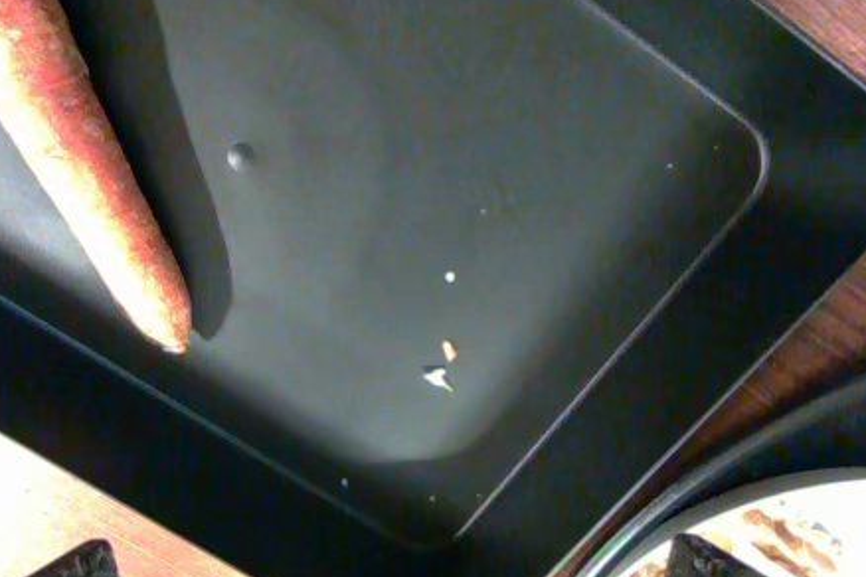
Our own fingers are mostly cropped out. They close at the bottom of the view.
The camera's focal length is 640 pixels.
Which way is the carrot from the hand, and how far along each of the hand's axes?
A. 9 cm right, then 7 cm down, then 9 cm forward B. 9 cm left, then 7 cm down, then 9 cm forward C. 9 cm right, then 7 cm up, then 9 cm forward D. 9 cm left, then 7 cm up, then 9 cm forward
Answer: D
